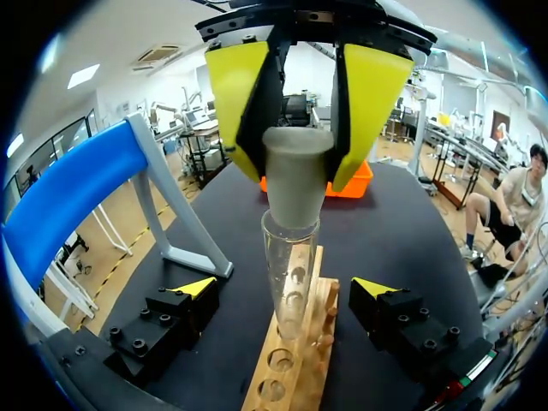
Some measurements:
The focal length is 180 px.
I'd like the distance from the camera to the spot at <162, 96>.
Around 11.4 feet
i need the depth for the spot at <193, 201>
Around 1.5 feet
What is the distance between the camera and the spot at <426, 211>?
Around 1.2 feet
